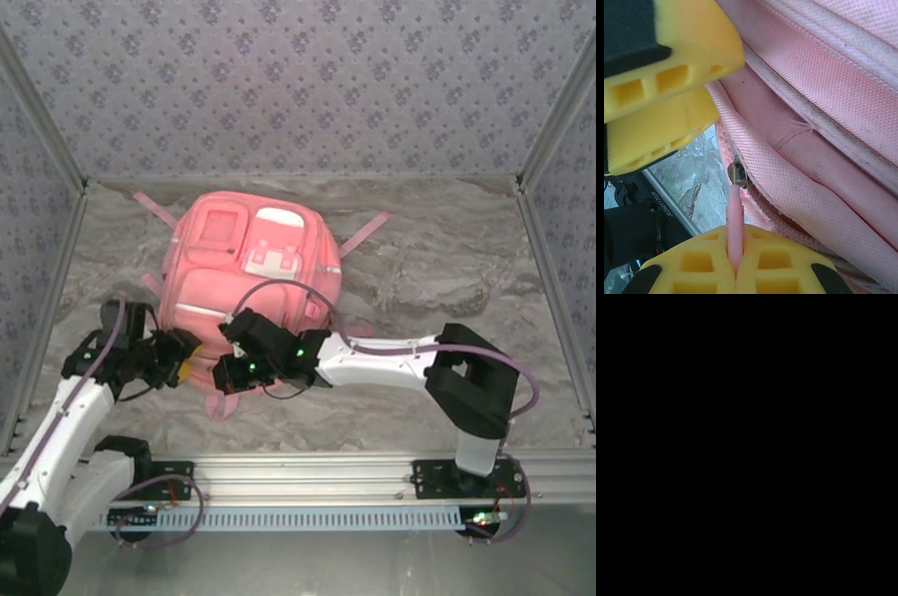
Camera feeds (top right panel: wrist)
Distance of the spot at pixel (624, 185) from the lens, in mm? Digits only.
322
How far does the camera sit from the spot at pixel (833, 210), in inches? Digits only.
3
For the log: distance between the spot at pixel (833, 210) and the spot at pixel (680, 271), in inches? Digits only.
2
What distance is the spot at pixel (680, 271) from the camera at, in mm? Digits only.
62
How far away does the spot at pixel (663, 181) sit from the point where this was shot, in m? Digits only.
0.28
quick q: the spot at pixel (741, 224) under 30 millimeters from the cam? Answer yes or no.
No.
